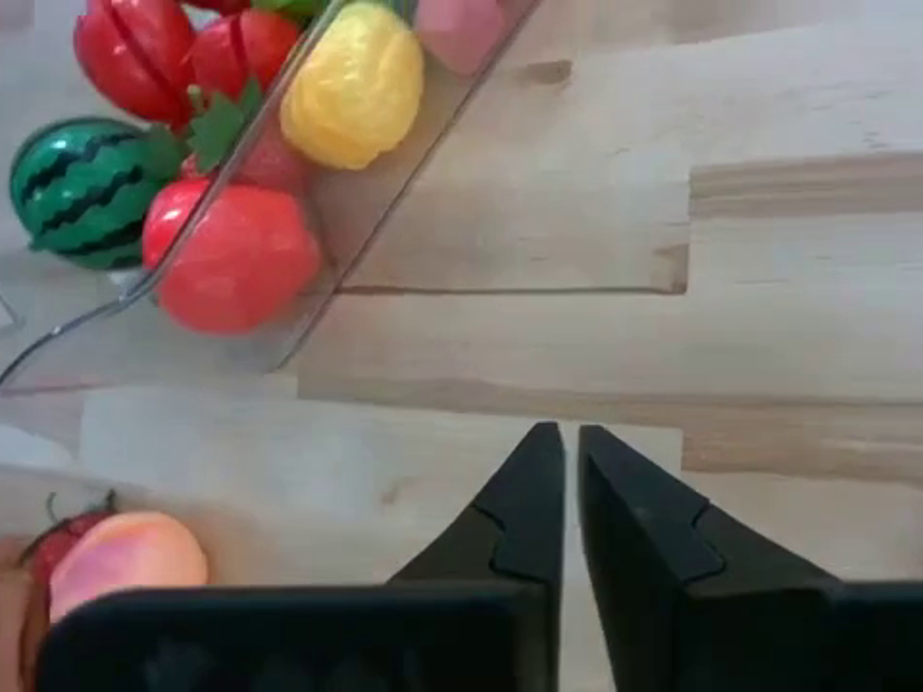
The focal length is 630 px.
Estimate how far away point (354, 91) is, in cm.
21.3
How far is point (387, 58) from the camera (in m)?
0.21
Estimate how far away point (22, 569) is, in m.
0.29
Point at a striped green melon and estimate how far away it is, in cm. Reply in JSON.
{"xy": [89, 175], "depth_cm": 24.1}
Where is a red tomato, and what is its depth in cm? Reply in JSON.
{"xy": [131, 31], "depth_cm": 23.7}
